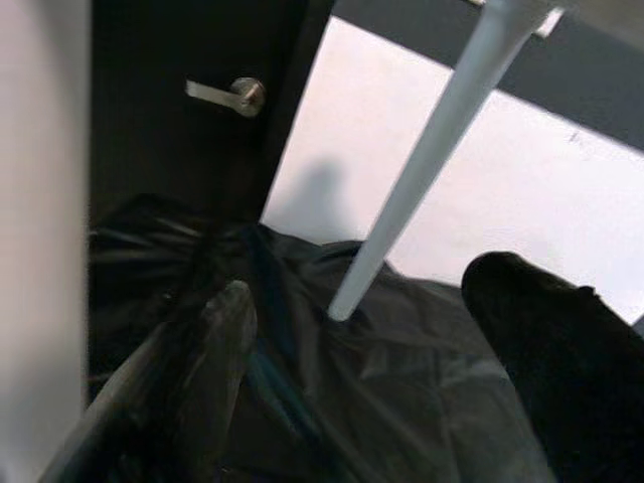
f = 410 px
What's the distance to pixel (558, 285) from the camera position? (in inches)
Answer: 3.2 in
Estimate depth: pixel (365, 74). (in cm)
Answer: 54.2 cm
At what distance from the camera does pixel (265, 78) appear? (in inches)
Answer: 27.0 in
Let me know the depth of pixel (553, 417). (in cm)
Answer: 7.2 cm
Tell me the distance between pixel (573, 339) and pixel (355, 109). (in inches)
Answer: 21.0 in
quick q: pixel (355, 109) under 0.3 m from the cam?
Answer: no
